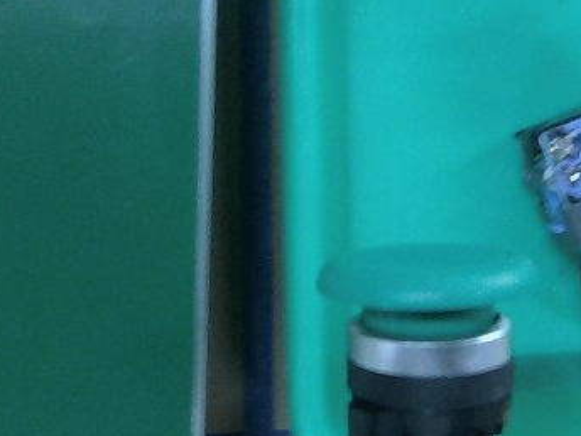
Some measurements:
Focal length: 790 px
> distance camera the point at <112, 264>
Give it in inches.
7 inches
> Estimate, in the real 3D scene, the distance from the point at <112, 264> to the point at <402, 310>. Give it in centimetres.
8 centimetres
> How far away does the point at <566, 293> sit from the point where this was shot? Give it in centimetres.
26 centimetres
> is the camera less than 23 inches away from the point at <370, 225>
yes
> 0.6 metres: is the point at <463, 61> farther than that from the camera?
no
